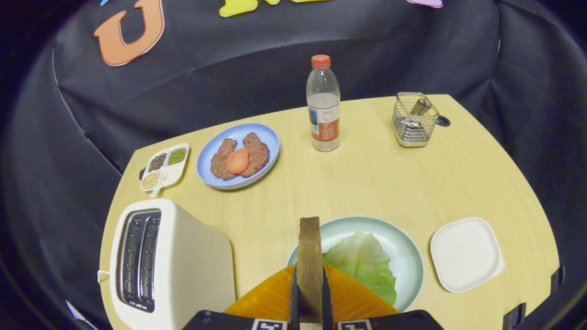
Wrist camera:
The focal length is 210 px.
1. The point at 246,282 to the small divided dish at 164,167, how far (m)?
The distance is about 0.399 m.
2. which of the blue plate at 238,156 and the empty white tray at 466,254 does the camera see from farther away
The blue plate, by depth.
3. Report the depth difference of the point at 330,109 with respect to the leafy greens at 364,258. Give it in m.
Roughly 0.121 m.
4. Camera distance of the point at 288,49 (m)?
I'd say 0.562 m.
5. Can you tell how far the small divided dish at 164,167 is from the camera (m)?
It's about 0.489 m away.
